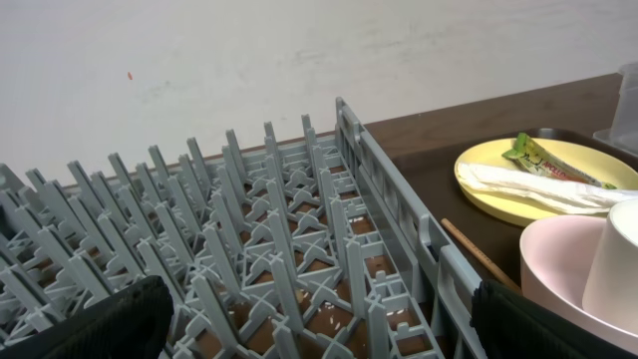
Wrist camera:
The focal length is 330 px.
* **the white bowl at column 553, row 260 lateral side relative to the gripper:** right
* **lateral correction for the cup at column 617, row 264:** right
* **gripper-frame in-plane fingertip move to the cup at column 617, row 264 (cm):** 18 right, 6 down
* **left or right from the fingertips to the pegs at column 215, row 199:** left
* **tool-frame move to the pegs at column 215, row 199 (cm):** 10 left, 8 down, 20 forward
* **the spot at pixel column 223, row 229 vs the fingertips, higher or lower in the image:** higher
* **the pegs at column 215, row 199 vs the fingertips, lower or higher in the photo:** higher
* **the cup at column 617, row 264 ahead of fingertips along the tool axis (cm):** 8
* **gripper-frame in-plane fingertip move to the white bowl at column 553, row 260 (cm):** 20 right, 11 down
